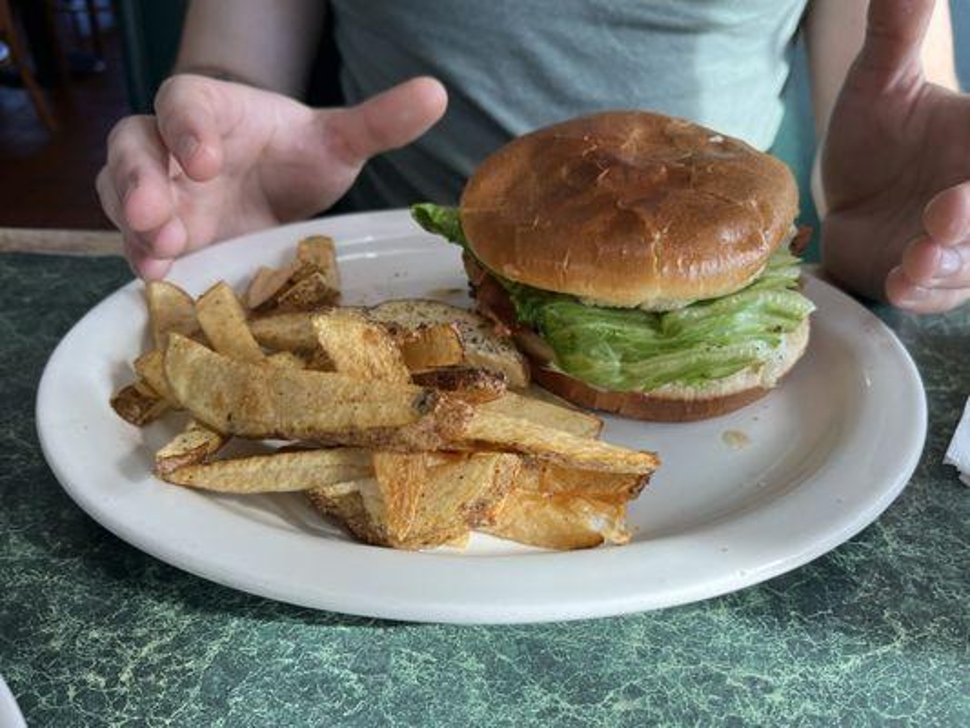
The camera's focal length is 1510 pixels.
* **required jaw opening for the sandwich:** 10.7 cm
* **longest extent of the french fry seen at column 293, row 397:** 8.7 cm
* **the french fry seen at column 293, row 397 width (real):** 2.0 cm
* **further back: the sandwich or the pile of fries:** the sandwich
* **the white plate seen at column 677, row 517 longest visible dimension:** 27.1 cm
* **object length the pile of fries:** 15.1 cm
* **depth to the bottom bun:** 54.1 cm
